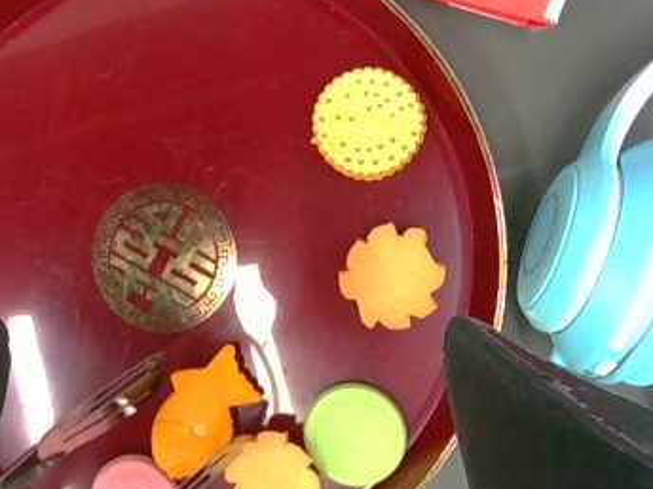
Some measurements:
The way the red plate at 149,55 must go, vertically in the frame, to land at the orange cookie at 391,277 is down.
If the robot picked up the orange cookie, it would carry it to the red plate at 149,55 by moving it to the left in the frame.
